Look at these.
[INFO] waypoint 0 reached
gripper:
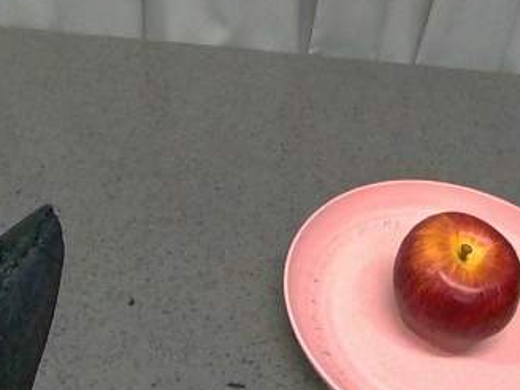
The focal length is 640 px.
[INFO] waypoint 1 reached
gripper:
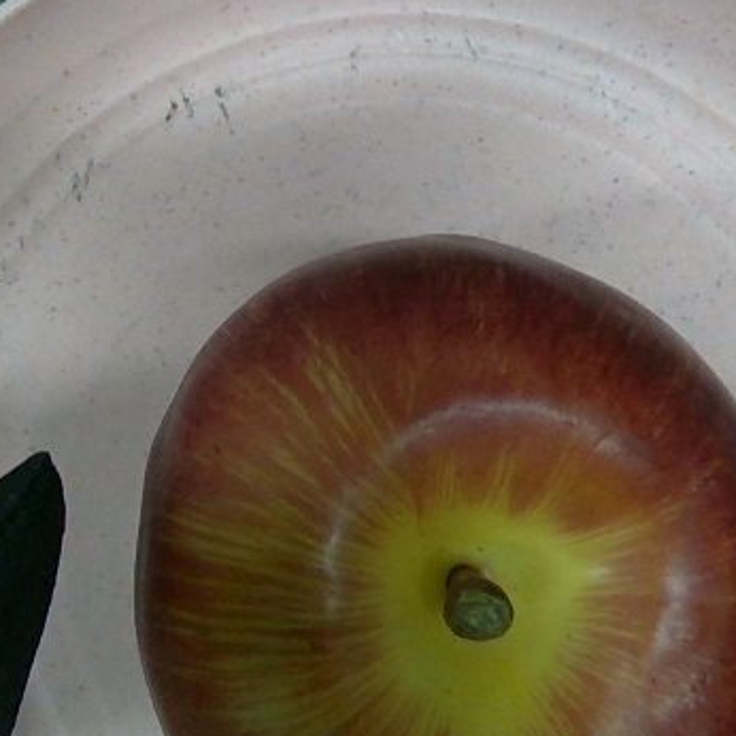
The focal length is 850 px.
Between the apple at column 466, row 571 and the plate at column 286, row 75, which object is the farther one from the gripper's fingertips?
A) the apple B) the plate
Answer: B
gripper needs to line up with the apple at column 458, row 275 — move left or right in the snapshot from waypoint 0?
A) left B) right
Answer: B
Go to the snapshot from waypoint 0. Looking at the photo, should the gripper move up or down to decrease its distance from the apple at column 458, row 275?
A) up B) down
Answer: B
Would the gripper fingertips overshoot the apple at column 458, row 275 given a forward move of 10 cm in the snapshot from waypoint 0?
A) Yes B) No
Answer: B
